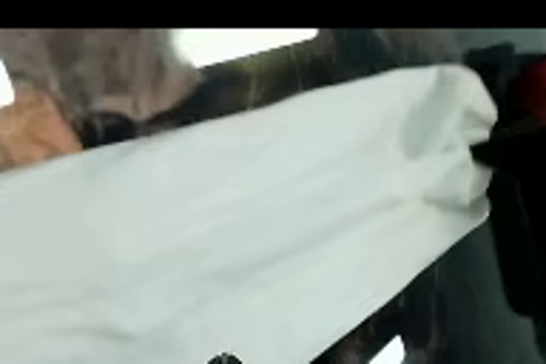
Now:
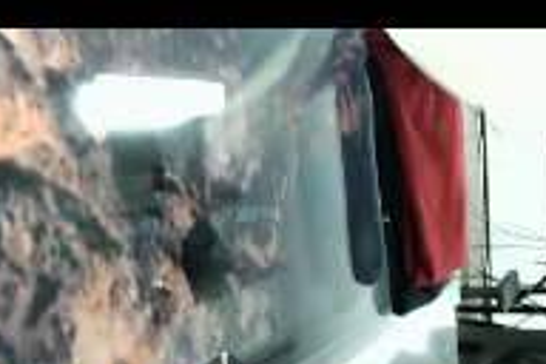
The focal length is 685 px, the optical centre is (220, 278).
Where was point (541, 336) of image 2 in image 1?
out of view
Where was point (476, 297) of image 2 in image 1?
out of view
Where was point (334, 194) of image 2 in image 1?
[483, 256]
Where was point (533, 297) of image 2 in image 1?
out of view
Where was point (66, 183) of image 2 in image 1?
out of view
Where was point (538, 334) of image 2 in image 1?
out of view
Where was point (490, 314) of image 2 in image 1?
out of view
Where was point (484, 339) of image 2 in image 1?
out of view
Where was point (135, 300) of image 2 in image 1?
out of view
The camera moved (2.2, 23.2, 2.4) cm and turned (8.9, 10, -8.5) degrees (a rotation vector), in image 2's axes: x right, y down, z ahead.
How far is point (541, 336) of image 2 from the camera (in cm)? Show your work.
Match in image 1: out of view, so can't triangulate
Estimated depth ≈ 181.8 cm
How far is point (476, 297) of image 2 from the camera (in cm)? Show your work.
Match in image 1: out of view, so can't triangulate
Estimated depth ≈ 213.0 cm
